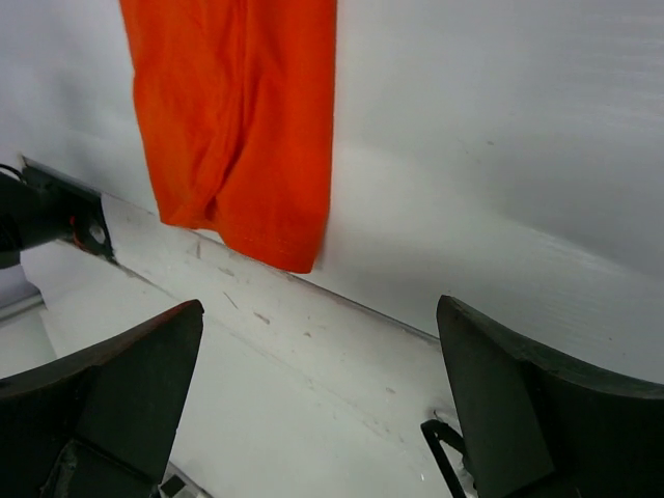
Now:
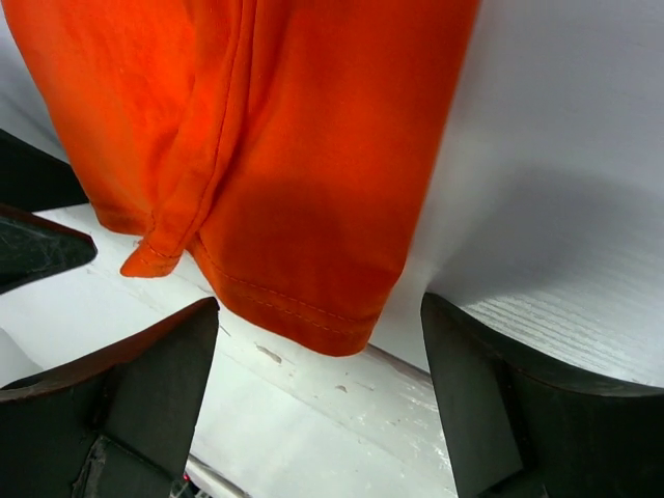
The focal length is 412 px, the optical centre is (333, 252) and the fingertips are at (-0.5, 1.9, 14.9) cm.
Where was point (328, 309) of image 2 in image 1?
[283, 239]
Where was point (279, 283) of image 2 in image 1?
[257, 226]
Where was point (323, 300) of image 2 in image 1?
[281, 234]
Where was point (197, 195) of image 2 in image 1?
[215, 172]
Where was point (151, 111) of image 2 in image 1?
[198, 136]
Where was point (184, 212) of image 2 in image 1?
[207, 183]
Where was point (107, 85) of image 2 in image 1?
[177, 127]
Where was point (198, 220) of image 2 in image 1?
[215, 188]
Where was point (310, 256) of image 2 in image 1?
[275, 205]
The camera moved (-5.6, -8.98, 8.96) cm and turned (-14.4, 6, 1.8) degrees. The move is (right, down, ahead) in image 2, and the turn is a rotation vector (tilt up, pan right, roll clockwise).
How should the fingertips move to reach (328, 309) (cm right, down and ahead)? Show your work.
Match in image 1: (283, 239)
Lens distortion: small
With the camera's turn undone = (283, 239) rotated by (14.4, -6, -1.8) degrees = (233, 133)
Shift in y = 133 - 309 = -176 px
Pixels from centre = 133 - 252 = -119 px
Depth = (focal length * move down - pixels from centre * move ahead) / shift = (412 * (-8.98) - (-119) * 8.96) / (-176) = (-3699.76 - (-1066.24)) / (-176) = -2633.52 / (-176) = 15.0 cm
Right of the camera = (x - centre x) * depth / focal length = (328 - 333) * 15.0 / 412 = -0.2 cm
Down from the camera = (y - centre y) * depth / focal length = (309 - 252) * 15.0 / 412 = 2.1 cm
Offset = (right, down, depth) - fingertips = (-0.2, 2.1, 15.0) - (-0.5, 1.9, 14.9) = (0.3, 0.2, 0.1) cm
Between the fingers? yes
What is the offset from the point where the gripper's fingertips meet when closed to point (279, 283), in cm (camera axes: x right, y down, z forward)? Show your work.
Match in image 1: (257, 226)
Lens distortion: small
With the camera's turn undone = (257, 226) rotated by (14.4, -6, -1.8) degrees = (204, 119)
Shift in y = 119 - 283 = -164 px
Pixels from centre = 119 - 252 = -133 px
Depth = (focal length * move down - pixels from centre * move ahead) / shift = (412 * (-8.98) - (-133) * 8.96) / (-164) = (-3699.76 - (-1191.68)) / (-164) = -2508.08 / (-164) = 15.3 cm
Right of the camera = (x - centre x) * depth / focal length = (279 - 333) * 15.3 / 412 = -2.0 cm
Down from the camera = (y - centre y) * depth / focal length = (283 - 252) * 15.3 / 412 = 1.2 cm
Offset = (right, down, depth) - fingertips = (-2.0, 1.2, 15.3) - (-0.5, 1.9, 14.9) = (-1.5, -0.7, 0.4) cm
Between the fingers? maybe
